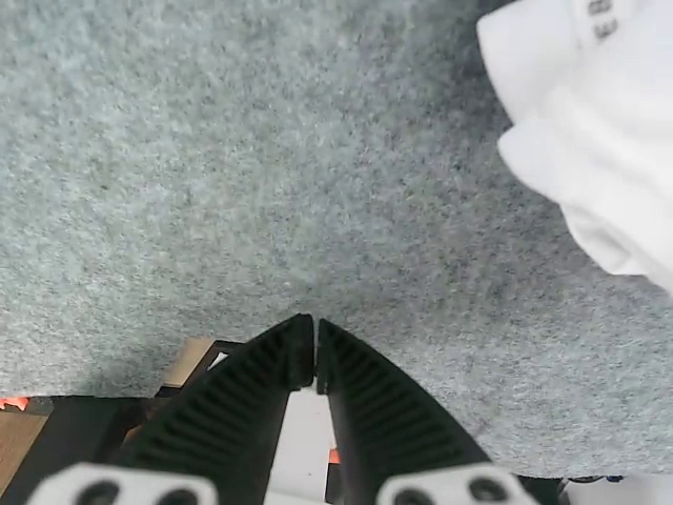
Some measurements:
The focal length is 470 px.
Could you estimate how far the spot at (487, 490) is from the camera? roughly 7.5 cm
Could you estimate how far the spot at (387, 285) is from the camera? roughly 20.1 cm
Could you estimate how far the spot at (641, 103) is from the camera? roughly 8.9 cm
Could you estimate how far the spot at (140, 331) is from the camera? roughly 23.6 cm
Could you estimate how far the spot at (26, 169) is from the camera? roughly 17.8 cm
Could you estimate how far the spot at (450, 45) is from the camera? roughly 13.7 cm
